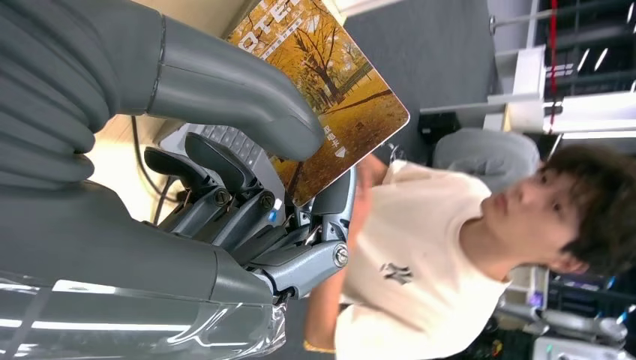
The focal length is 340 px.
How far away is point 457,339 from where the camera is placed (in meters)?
0.669

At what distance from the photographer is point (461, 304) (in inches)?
26.33

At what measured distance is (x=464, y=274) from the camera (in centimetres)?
67.6

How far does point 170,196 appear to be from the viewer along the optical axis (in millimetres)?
463

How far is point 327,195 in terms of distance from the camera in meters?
0.138

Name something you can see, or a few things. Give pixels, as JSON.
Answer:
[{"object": "card", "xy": [340, 93]}]

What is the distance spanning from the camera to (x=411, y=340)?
66.6cm
